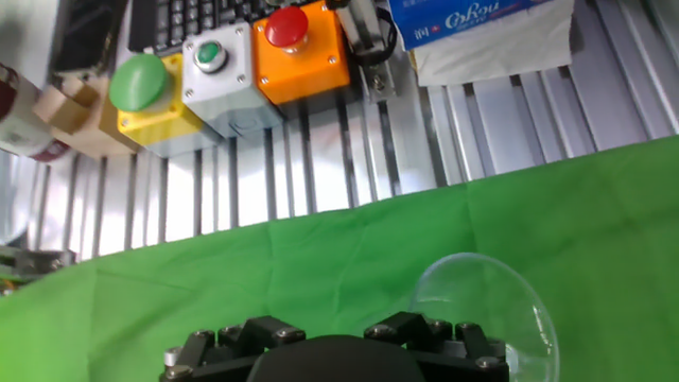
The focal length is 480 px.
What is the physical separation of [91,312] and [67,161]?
0.625ft

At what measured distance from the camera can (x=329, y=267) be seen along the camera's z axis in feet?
1.33

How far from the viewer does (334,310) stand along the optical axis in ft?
1.28

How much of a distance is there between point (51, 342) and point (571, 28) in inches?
21.91

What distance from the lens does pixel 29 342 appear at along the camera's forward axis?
46.2 centimetres

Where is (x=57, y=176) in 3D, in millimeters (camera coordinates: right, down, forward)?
(-321, -11, 543)

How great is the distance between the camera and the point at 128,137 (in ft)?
1.51

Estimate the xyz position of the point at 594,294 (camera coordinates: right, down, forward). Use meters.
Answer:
(0.178, 0.076, 0.340)

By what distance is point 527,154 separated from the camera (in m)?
0.39

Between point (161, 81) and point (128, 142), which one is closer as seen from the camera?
point (161, 81)

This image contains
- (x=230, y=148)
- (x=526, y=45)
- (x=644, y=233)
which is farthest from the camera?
(x=230, y=148)

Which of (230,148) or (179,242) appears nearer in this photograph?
(179,242)

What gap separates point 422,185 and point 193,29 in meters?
0.31

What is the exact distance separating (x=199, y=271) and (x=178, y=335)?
58 millimetres

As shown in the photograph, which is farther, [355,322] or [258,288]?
[258,288]

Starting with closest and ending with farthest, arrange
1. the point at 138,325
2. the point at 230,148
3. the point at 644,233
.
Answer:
1. the point at 644,233
2. the point at 138,325
3. the point at 230,148

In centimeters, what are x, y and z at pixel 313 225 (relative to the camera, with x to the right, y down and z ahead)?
(-2.6, 3.4, 42.2)

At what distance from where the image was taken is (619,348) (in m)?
0.32

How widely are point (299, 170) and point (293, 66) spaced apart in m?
0.10

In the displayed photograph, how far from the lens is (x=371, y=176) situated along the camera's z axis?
1.414 ft

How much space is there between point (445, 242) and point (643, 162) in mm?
155

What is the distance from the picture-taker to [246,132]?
48.3cm

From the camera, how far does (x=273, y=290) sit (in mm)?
413
